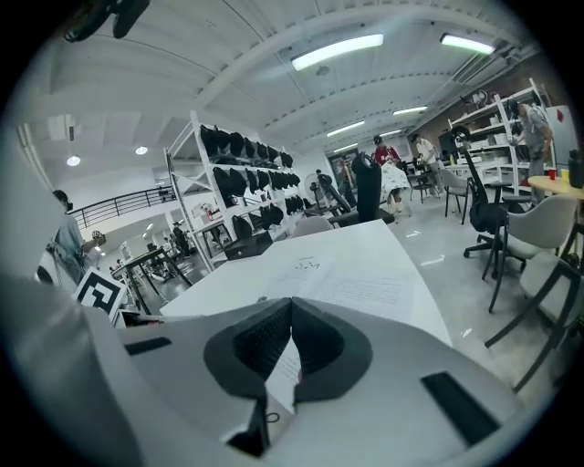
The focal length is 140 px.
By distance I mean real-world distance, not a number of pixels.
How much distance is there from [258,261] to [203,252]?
3.388 ft

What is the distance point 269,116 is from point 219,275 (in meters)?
3.286

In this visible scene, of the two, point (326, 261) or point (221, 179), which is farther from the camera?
point (221, 179)

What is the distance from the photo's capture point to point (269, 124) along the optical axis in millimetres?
2773

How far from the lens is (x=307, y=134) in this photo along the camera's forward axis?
12.622 ft

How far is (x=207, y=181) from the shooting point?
1.027 meters

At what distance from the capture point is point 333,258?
1.227 feet

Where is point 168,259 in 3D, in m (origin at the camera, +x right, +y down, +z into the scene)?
(-1.479, 0.336, 1.307)

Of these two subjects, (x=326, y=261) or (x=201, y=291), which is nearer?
(x=326, y=261)

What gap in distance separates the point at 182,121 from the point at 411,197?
17.022ft

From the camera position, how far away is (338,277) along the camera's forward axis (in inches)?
11.00

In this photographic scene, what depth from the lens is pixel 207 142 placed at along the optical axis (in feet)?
2.855

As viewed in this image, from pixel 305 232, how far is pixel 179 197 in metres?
1.268

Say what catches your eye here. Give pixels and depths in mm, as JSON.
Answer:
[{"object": "book", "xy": [347, 283], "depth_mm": 252}]

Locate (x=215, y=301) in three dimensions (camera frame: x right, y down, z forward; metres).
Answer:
(-0.229, 0.211, 0.358)

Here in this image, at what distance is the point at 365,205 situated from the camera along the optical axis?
39.95 inches

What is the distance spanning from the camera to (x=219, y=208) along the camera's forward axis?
3.120ft

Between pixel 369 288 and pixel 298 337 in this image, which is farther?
pixel 369 288
